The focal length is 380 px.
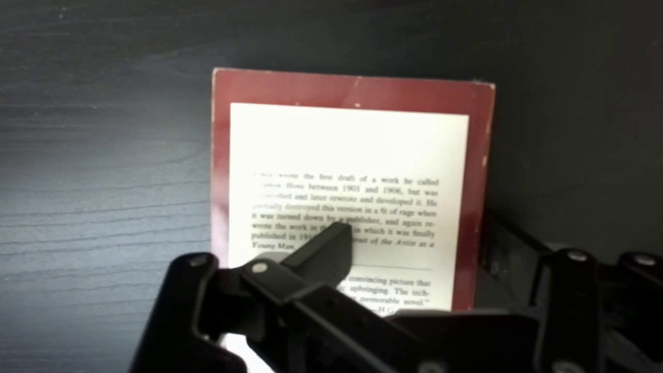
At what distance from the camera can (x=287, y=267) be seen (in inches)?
4.69

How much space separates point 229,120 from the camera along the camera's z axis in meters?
0.148

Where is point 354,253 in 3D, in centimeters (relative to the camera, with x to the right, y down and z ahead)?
(0.8, 2.7, 15.5)

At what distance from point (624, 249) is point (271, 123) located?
16.1 cm

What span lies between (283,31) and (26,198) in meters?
0.133

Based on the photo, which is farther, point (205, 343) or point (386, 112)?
point (386, 112)

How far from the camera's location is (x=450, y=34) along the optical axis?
15.5 cm

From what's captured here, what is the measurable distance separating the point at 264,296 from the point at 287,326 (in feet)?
0.036

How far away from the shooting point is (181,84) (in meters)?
0.159

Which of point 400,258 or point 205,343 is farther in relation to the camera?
point 400,258

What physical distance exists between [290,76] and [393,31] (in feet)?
0.153

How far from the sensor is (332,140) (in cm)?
14.9

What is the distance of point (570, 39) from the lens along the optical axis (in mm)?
154

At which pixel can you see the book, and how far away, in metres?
(358, 145), 0.149 metres

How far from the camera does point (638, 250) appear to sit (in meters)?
0.166

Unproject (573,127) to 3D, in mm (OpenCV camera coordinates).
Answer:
(100, -25, 159)

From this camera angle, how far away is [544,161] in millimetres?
161

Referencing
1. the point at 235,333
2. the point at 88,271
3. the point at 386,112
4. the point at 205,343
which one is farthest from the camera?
the point at 88,271
